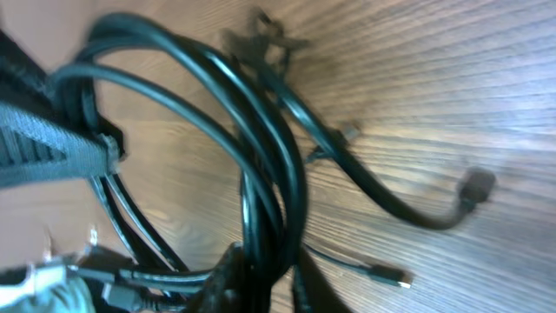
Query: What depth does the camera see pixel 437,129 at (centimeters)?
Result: around 19.7 centimeters
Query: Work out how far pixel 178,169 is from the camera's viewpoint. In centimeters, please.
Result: around 45.6 centimeters
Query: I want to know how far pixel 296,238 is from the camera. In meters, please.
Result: around 0.081 meters
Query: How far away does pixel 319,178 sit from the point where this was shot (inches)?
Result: around 10.5 inches
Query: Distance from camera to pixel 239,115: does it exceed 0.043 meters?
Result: yes
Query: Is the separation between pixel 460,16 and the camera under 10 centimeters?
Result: no
